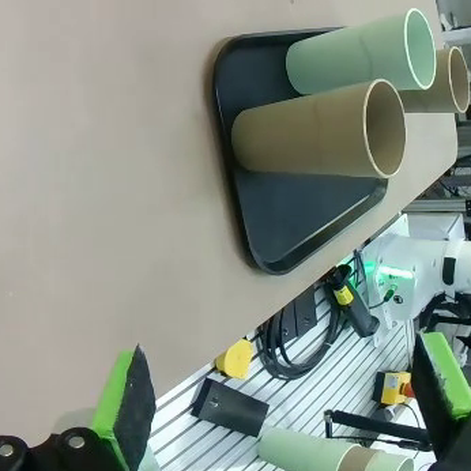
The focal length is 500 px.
If this photo were mirrored left to right, would the brown cup seen at [346, 131] end up on the left half?

yes

Should someone behind the camera, looking the same way, grab the brown cup seen at [346, 131] with their right or left hand if they want to reach across their body?

left

If a level laser beam moves upward across the image from its bottom, which of the mint cup seen at [392, 49] or the brown cup seen at [346, 131] does it cross first?

the brown cup

